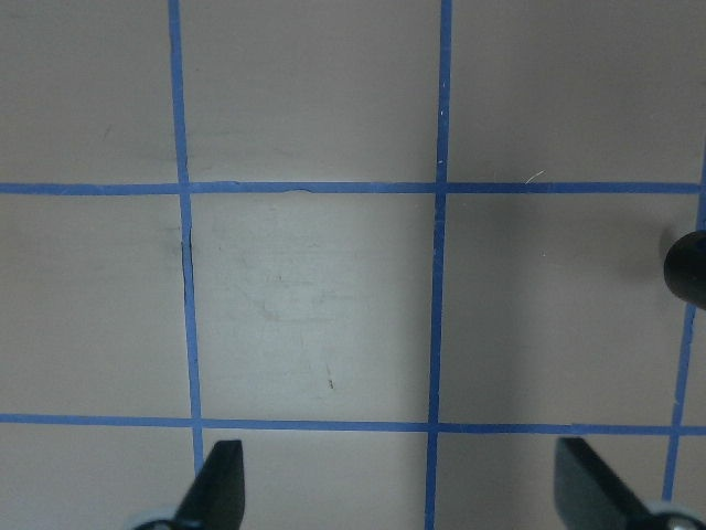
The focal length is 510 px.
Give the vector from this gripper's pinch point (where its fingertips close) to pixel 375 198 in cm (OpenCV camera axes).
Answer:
(0.5, -12.0, 31.5)

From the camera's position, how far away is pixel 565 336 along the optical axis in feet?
1.614

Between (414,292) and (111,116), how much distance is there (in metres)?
0.325

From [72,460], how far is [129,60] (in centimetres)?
40.9

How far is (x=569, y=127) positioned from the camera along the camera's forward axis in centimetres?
45.8

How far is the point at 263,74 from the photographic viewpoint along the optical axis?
0.459 meters

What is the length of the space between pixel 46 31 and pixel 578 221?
515 mm

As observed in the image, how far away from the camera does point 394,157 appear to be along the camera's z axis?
1.536 feet

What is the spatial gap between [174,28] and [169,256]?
20.8cm

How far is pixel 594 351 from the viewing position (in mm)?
493

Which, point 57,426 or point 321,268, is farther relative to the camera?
point 57,426

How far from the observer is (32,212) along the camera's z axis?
1.603ft

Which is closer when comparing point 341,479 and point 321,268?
point 321,268

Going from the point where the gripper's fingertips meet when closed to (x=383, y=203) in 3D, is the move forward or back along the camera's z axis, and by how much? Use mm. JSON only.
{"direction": "forward", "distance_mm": 315}

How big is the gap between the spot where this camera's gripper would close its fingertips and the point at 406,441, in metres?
0.378

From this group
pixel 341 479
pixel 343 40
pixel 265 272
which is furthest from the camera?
pixel 341 479

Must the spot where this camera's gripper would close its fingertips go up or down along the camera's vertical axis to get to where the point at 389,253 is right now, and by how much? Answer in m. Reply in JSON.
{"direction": "up", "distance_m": 0.069}

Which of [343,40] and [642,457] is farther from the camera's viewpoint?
[642,457]

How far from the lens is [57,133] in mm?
474

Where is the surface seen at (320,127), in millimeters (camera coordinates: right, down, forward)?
(-34, -125, 466)

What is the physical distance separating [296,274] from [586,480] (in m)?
0.386

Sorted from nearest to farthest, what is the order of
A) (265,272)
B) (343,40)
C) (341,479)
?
(343,40) < (265,272) < (341,479)

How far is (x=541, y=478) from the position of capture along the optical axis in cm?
51.9

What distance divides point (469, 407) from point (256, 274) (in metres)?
0.248

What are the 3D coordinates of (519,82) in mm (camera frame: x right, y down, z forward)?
(143, -162, 453)

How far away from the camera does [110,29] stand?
45.7 cm

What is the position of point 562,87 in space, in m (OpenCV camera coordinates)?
(0.181, -0.157, 0.453)
